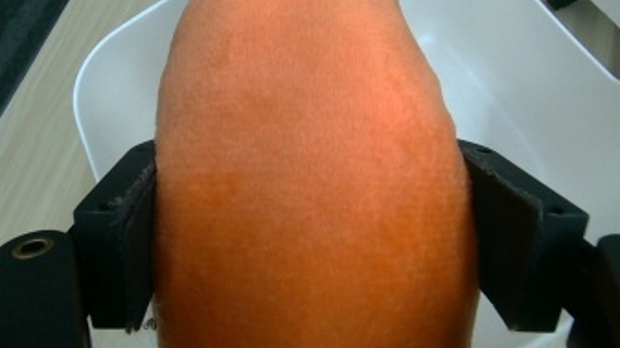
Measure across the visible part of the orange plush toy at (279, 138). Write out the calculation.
Physical size ~ 5.9 cm
Edges: (157, 138), (455, 138)
Size in the image = 455 - 157 = 298 px
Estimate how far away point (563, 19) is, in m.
0.322
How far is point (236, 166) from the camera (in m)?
0.069
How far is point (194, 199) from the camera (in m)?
0.071
